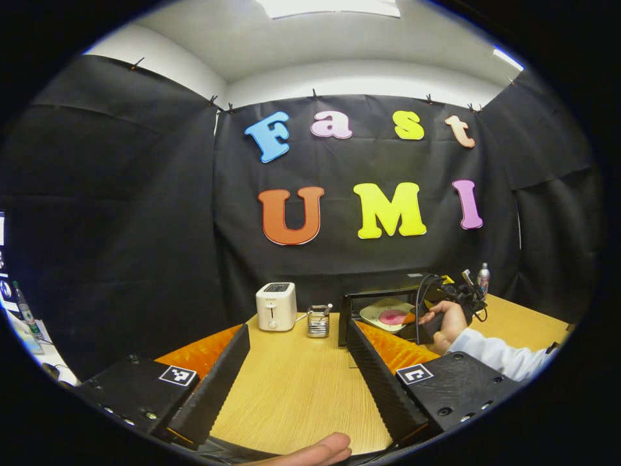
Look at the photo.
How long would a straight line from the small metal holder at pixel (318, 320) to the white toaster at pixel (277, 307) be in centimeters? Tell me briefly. About 14.5 centimeters, straight-line.
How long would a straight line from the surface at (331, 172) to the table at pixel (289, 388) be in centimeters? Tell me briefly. About 98.3 centimeters, straight-line.
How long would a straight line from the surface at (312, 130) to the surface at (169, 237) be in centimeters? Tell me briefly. About 93.5 centimeters, straight-line.
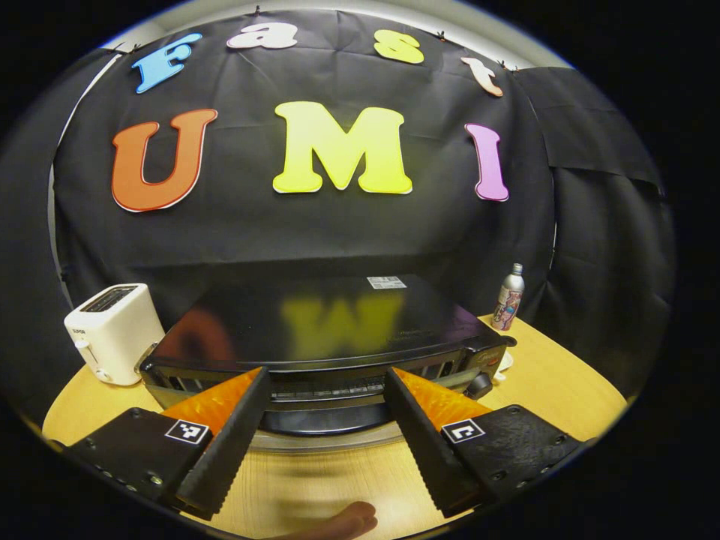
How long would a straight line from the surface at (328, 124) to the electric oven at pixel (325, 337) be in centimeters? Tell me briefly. About 54.5 centimeters, straight-line.
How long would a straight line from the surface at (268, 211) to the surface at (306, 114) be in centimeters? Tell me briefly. About 29.5 centimeters, straight-line.
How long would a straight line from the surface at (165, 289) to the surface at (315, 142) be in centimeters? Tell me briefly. About 54.5 centimeters, straight-line.
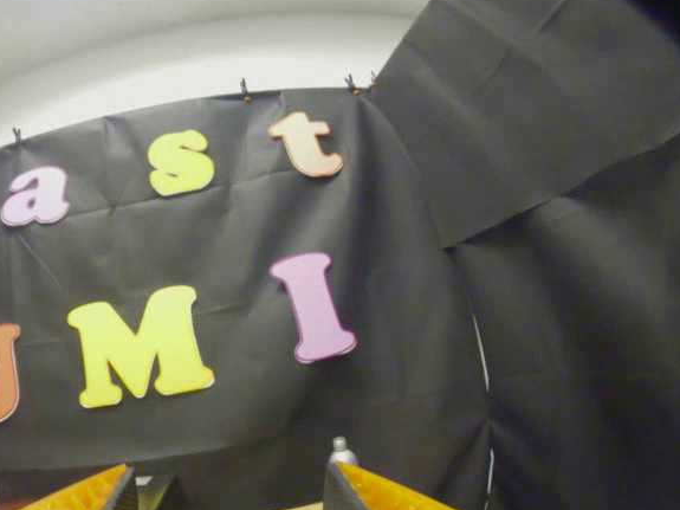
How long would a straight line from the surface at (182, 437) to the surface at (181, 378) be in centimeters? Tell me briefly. About 17.3 centimeters, straight-line.
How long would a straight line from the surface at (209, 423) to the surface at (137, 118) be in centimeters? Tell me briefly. About 116.2 centimeters, straight-line.
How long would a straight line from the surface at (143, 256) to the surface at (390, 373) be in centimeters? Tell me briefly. About 77.4 centimeters, straight-line.
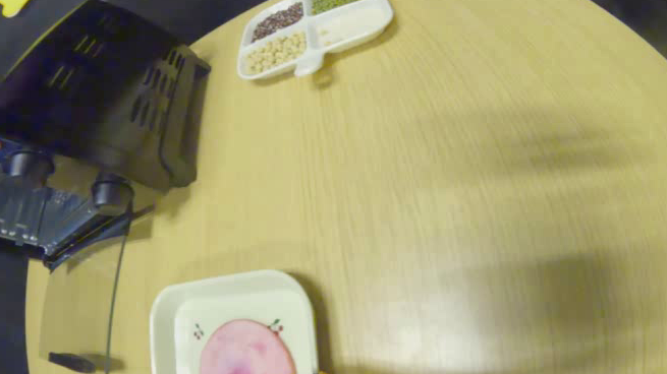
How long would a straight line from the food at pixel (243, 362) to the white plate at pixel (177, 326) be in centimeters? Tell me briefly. About 8.2 centimeters, straight-line.
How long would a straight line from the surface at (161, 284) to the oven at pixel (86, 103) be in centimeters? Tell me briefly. About 19.4 centimeters, straight-line.
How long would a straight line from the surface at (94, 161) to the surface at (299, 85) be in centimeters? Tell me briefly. About 17.9 centimeters, straight-line.
